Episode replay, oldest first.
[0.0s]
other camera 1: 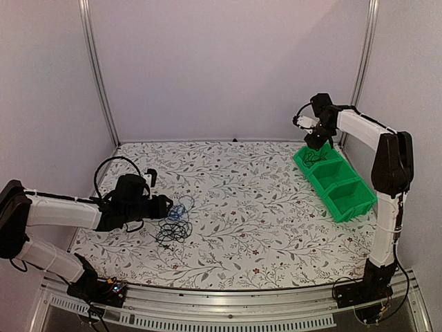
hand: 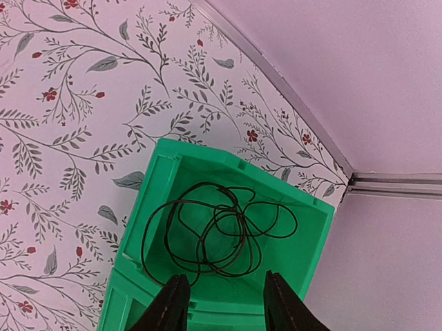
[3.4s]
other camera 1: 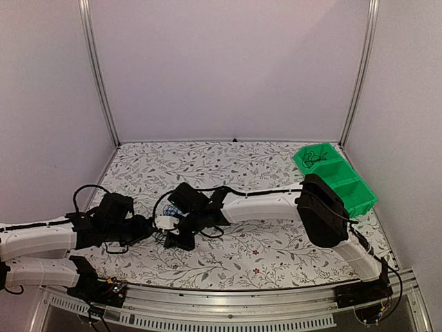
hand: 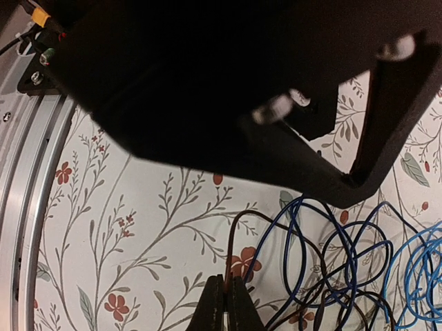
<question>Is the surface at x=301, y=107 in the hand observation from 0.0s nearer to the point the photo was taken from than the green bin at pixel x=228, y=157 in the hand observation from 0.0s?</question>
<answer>no</answer>
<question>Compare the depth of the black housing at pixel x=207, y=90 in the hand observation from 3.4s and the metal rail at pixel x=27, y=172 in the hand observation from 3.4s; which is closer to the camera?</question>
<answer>the black housing</answer>
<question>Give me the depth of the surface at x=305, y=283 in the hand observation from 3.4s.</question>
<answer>111 mm</answer>
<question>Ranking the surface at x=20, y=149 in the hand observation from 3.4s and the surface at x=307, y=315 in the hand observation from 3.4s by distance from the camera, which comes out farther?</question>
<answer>the surface at x=20, y=149 in the hand observation from 3.4s</answer>
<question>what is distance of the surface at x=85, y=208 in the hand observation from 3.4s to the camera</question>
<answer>127 mm</answer>
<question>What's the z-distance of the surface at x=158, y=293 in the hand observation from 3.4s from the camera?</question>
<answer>112 mm</answer>
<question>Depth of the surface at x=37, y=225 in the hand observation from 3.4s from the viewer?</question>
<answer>123 mm</answer>
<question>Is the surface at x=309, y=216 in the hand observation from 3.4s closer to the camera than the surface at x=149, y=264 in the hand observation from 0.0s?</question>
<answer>yes</answer>
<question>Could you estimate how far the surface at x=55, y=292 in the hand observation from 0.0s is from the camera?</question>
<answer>168 mm</answer>
